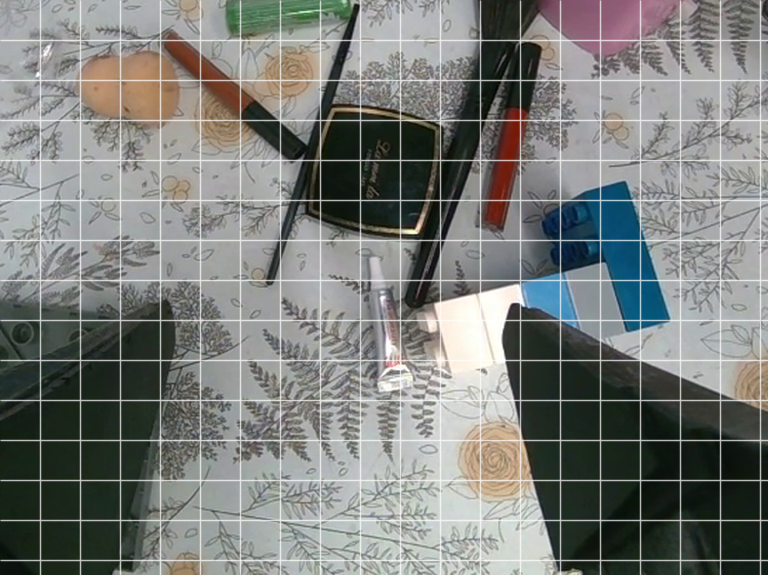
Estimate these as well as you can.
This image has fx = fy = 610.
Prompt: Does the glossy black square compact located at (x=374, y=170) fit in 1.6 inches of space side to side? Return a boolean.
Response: false

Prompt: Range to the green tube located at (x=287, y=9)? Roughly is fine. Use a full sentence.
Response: The green tube located at (x=287, y=9) sits 13 inches from the camera.

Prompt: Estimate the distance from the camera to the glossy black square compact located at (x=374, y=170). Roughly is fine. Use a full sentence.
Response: The glossy black square compact located at (x=374, y=170) is at a depth of 12 inches.

